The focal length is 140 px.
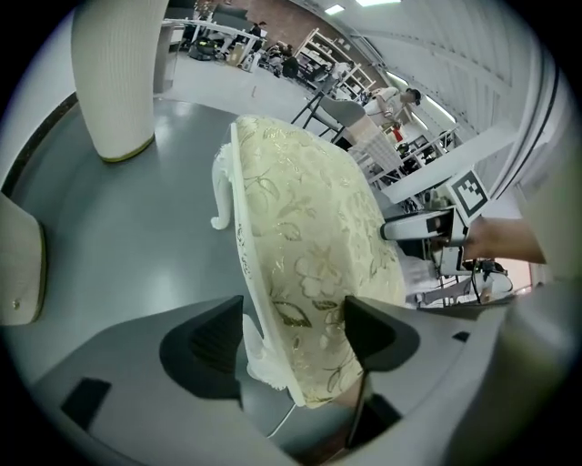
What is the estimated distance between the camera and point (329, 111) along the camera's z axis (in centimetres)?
107.5

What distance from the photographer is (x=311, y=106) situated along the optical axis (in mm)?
1199

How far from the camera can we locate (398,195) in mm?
1824

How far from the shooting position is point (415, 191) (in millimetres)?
1657

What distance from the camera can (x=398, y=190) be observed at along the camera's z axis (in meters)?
1.80

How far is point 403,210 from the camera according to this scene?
2414 millimetres
